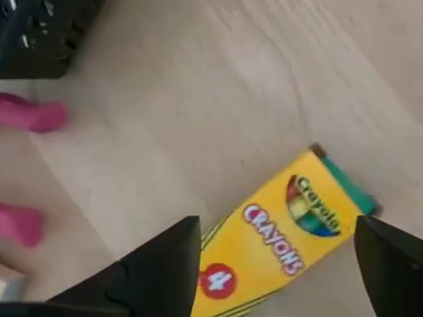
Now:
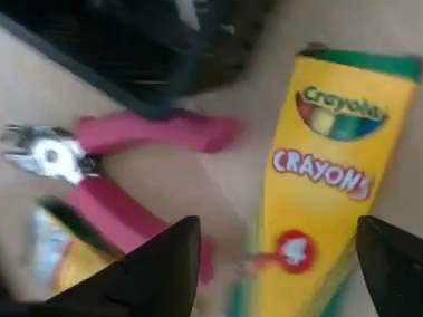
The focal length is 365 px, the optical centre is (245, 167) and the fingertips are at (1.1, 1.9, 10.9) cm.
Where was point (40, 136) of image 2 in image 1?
out of view
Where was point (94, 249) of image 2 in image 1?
out of view
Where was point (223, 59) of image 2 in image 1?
[50, 53]
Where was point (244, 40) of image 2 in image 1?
[68, 39]
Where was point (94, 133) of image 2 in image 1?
out of view
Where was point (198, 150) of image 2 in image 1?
[25, 129]
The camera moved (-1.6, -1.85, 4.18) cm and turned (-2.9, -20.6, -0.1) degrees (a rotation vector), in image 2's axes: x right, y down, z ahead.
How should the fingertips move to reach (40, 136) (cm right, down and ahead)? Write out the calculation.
Match in image 1: out of view, so can't triangulate
Estimated depth ≈ 18.1 cm
Right of the camera = (x - centre x) × depth / focal length = (40 - 245) × 18.1 / 365 = -10.2 cm
Down from the camera = (y - centre y) × depth / focal length = (136 - 167) × 18.1 / 365 = -1.5 cm
Offset = (right, down, depth) - fingertips = (-10.2, -1.5, 18.1) - (1.1, 1.9, 10.9) = (-11.3, -3.4, 7.2) cm
Between the fingers? no
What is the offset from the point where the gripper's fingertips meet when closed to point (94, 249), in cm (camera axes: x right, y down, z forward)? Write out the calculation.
Match in image 1: out of view, so can't triangulate
Estimated depth ≈ 15.9 cm
Right of the camera = (x - centre x) × depth / focal length = (94 - 245) × 15.9 / 365 = -6.6 cm
Down from the camera = (y - centre y) × depth / focal length = (249 - 167) × 15.9 / 365 = 3.6 cm
Offset = (right, down, depth) - fingertips = (-6.6, 3.6, 15.9) - (1.1, 1.9, 10.9) = (-7.7, 1.7, 5.0) cm
Between the fingers? no
